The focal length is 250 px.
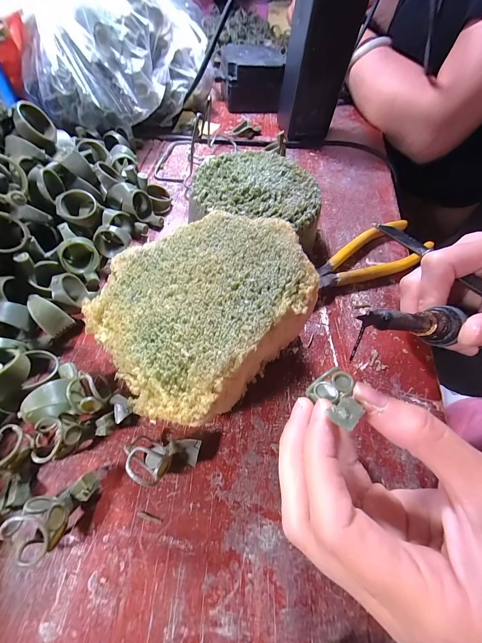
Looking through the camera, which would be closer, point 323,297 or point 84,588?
point 84,588

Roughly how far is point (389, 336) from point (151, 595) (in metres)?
0.197

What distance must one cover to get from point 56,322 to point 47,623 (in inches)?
5.38

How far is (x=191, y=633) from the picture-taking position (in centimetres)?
10.3

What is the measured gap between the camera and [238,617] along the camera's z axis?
0.106 metres

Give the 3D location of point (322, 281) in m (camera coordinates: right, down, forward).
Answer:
(0.062, -0.030, 0.191)

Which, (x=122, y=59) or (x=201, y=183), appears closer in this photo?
(x=201, y=183)

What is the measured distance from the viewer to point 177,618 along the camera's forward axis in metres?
0.105

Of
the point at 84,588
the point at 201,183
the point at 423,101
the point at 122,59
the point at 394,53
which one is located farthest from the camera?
the point at 394,53

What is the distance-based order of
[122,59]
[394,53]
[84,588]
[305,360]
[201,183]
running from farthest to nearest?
1. [394,53]
2. [122,59]
3. [201,183]
4. [305,360]
5. [84,588]

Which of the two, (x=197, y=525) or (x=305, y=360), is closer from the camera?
(x=197, y=525)

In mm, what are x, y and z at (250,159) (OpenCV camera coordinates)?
(8, -134, 207)

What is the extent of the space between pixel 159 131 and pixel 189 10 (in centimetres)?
28.5

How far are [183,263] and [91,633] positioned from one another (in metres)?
0.165

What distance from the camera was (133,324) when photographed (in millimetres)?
127

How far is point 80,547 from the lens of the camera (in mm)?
114

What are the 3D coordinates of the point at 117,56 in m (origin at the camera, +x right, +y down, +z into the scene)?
(-0.109, -0.234, 0.222)

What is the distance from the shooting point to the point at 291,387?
0.522 feet

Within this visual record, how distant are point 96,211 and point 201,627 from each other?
0.807ft

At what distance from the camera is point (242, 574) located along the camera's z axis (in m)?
0.113

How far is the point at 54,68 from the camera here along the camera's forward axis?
224mm

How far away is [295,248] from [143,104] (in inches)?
9.59

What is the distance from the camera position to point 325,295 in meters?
0.198
